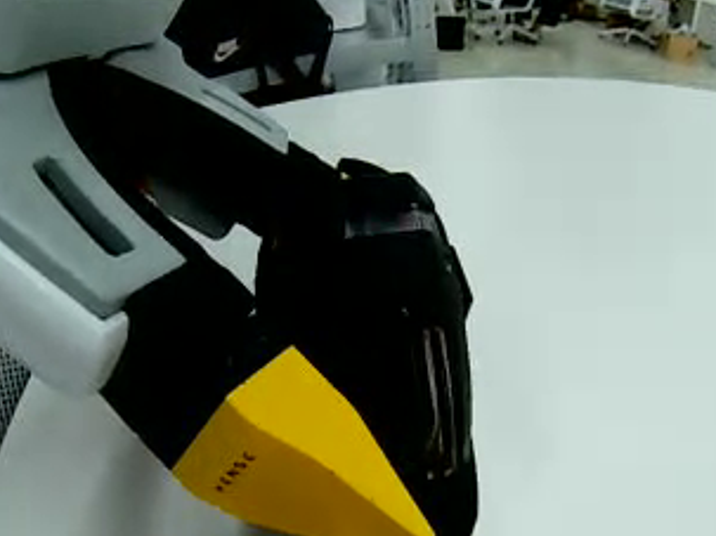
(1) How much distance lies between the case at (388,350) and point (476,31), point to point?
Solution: 4.383 m
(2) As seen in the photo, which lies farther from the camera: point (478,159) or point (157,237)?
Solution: point (478,159)
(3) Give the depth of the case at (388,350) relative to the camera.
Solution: 0.099 m
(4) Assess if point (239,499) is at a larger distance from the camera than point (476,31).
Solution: no
